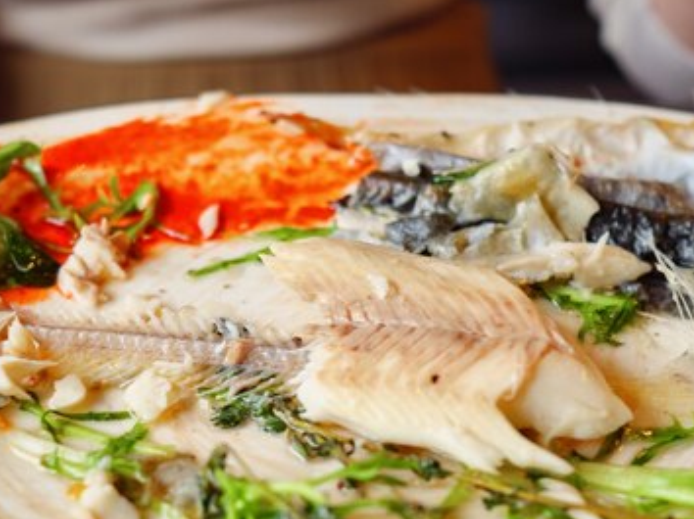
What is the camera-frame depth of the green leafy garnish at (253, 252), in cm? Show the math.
Opposite edges: (196, 277), (330, 226)
Actual span across the line of sight ≈ 3.2 cm
Span in pixels = √((330 - 196)² + (277 - 226)²) = 143 px
Focal length ≈ 1790 px
Depth = focal length × actual span / span in pixels = 1790 × 3.2 / 143 = 40.1 cm
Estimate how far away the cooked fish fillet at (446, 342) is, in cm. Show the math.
Opposite edges: (284, 319), (630, 409)
Actual span across the line of sight ≈ 6.7 cm
Span in pixels = √((630 - 284)² + (409 - 319)²) = 358 px
Depth = focal length × actual span / span in pixels = 1790 × 6.7 / 358 = 33.5 cm
